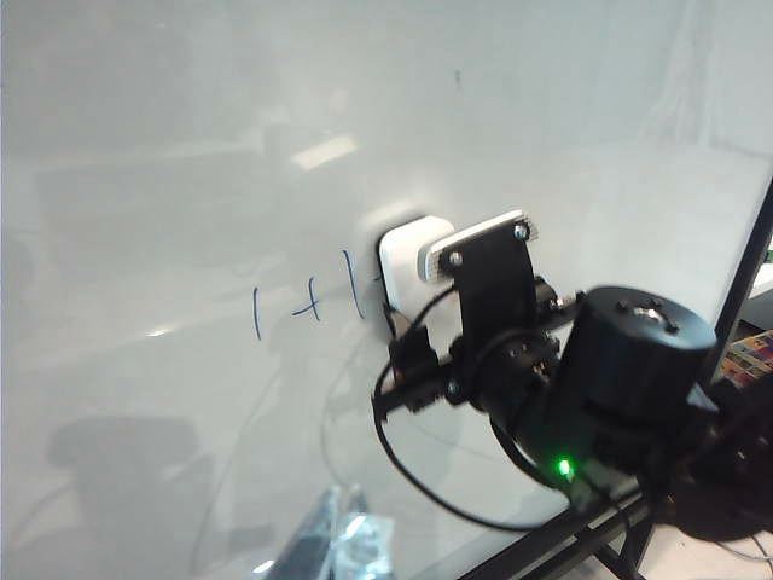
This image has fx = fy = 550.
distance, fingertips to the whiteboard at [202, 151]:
26.7 centimetres.
